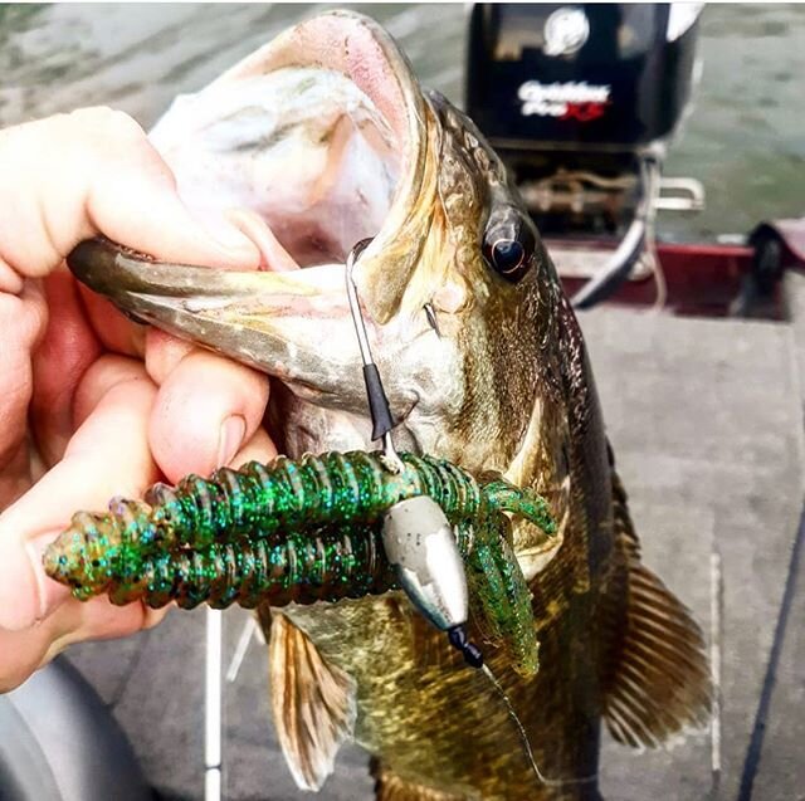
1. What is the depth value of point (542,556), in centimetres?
~41.0 cm
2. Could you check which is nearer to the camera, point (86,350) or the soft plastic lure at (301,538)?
the soft plastic lure at (301,538)
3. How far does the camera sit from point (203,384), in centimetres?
~33.7 cm
